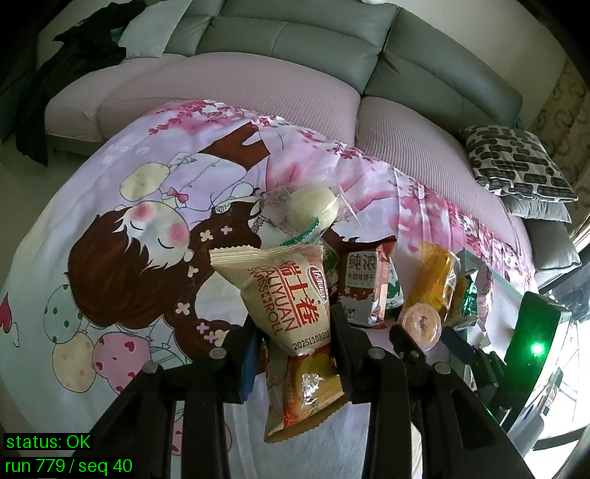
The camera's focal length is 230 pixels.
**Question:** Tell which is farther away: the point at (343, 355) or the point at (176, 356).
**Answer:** point at (176, 356)

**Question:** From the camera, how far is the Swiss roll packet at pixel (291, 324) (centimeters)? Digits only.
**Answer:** 9

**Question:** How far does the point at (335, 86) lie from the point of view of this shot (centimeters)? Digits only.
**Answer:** 60

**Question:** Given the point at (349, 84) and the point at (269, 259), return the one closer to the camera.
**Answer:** point at (269, 259)

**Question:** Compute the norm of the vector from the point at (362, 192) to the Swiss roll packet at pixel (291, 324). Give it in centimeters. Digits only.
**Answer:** 26

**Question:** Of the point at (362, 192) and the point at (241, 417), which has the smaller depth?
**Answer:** point at (241, 417)

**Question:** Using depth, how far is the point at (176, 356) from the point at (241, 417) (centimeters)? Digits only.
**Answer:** 7

